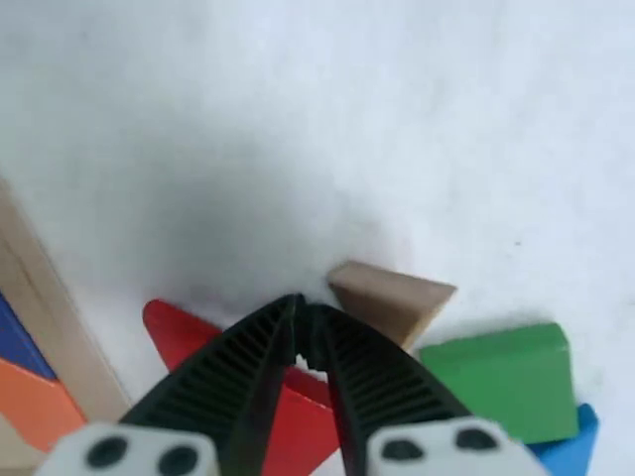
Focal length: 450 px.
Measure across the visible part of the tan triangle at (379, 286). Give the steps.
Real size ~ 2.9 cm
Endpoints: (344, 263), (431, 319)
Size in pixels = sqrt((431 - 344)**2 + (319 - 263)**2) = 103 px
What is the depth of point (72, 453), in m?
0.070
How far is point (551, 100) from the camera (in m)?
0.101
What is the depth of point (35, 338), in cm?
14.3
